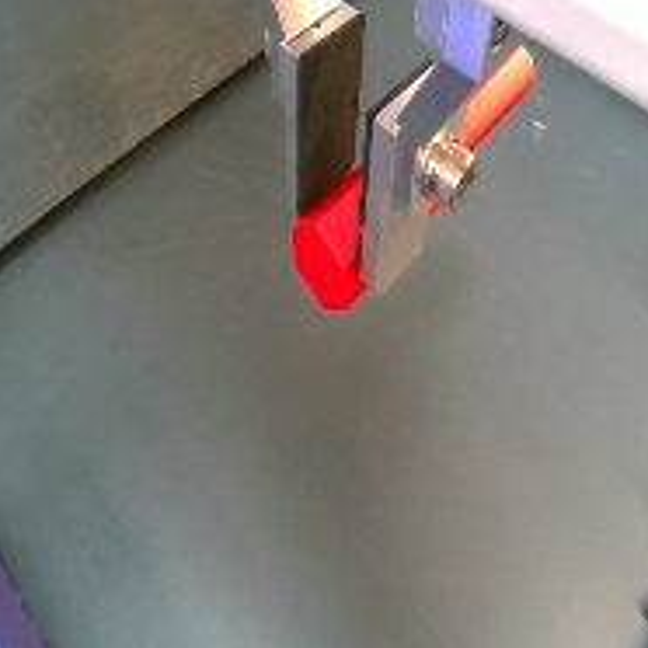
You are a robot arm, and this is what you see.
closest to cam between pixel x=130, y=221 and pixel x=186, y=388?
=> Pixel x=186, y=388, I think.
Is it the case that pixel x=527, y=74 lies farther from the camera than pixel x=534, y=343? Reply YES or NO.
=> NO
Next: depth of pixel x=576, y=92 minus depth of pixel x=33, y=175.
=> by 2.6in
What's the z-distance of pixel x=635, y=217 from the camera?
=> Its depth is about 10.7in.
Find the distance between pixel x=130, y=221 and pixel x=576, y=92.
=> My estimate is 9.9in.
